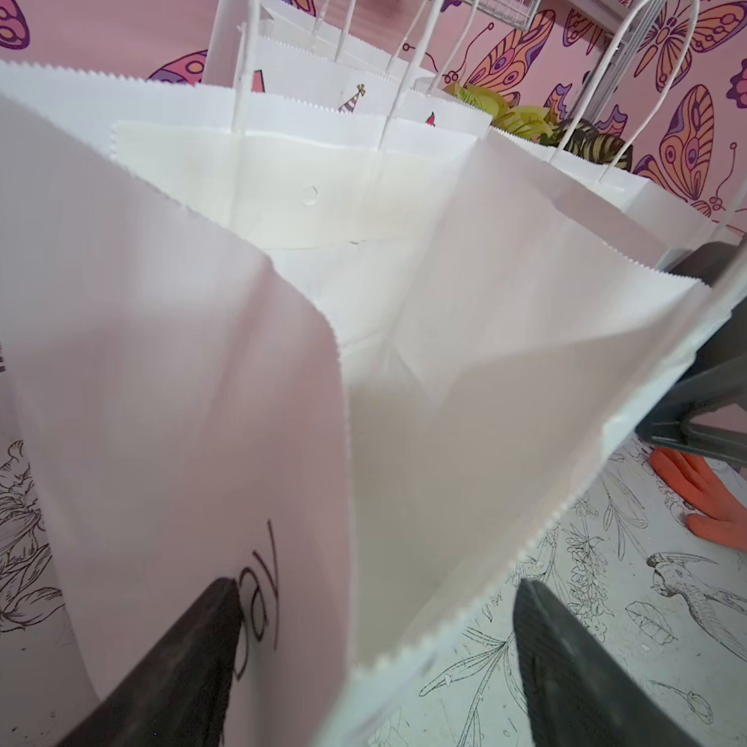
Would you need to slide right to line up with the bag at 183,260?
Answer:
no
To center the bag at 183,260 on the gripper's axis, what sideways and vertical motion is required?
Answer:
left: 3.9 cm and up: 6.8 cm
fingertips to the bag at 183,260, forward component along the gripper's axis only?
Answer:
2.1 cm
